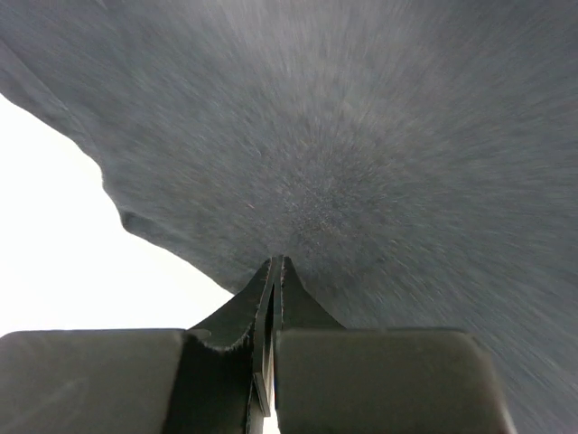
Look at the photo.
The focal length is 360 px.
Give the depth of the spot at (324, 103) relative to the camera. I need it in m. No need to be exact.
about 0.15 m
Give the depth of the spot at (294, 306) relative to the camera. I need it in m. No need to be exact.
about 0.09 m
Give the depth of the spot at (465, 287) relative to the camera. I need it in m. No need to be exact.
about 0.13 m
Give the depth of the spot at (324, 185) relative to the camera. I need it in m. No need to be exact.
about 0.15 m
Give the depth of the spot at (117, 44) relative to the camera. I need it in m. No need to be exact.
about 0.17 m
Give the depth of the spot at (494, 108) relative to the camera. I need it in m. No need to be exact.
about 0.13 m
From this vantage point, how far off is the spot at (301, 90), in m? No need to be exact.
about 0.15 m
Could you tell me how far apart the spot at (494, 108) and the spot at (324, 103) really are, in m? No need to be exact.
about 0.06 m
